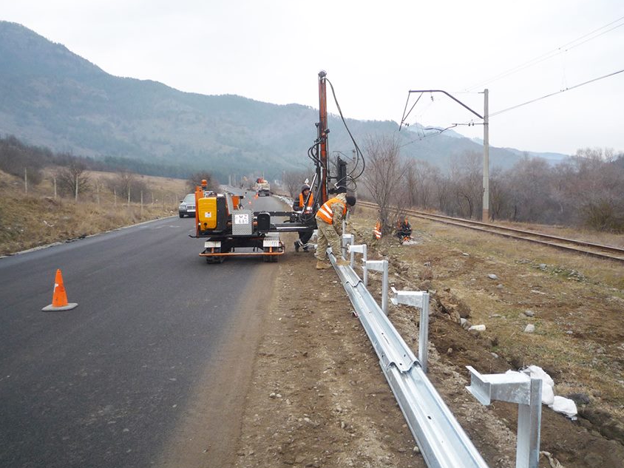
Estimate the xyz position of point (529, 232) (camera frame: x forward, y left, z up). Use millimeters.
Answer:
(17943, -8659, 61)

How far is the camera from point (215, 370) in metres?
4.79

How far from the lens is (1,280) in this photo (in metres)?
9.68

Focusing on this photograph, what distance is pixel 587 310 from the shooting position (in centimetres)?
772

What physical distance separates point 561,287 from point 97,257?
11.3 meters

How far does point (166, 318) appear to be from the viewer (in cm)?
662

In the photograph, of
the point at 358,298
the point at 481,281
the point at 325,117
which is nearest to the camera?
the point at 358,298

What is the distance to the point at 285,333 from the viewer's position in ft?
19.5

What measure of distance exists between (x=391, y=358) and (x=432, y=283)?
6.00 m

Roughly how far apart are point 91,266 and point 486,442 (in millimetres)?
10165

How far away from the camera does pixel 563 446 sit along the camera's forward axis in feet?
10.8

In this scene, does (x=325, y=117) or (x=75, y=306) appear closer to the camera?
(x=75, y=306)

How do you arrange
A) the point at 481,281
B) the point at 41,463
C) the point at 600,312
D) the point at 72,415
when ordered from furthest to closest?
the point at 481,281, the point at 600,312, the point at 72,415, the point at 41,463

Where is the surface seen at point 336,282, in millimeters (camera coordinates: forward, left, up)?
(8978, -473, -935)

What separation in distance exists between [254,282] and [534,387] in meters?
7.20

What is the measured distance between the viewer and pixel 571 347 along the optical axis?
242 inches

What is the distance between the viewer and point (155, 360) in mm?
5058

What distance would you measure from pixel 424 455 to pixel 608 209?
25552 millimetres

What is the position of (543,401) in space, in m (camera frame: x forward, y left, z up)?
(4.05, -2.06, -1.48)

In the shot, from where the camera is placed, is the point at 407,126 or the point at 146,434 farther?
the point at 407,126

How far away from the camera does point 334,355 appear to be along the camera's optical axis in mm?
5036

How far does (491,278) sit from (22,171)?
48.5 m

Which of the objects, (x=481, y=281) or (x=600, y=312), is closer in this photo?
(x=600, y=312)
